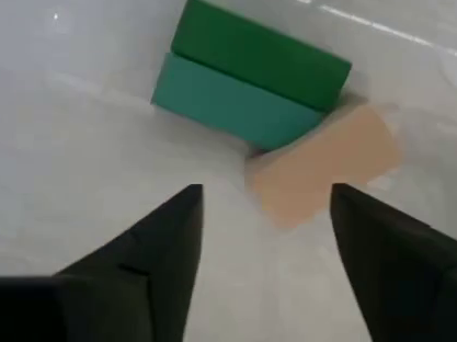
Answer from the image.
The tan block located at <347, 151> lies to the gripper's right.
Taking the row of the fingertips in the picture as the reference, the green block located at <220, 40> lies above it.
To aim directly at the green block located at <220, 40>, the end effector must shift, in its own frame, up.
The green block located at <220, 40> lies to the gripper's left.
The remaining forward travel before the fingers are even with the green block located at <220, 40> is 6.3 centimeters.
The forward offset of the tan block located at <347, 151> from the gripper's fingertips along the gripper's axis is 4.5 centimeters.
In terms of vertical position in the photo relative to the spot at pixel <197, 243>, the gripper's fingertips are further up.
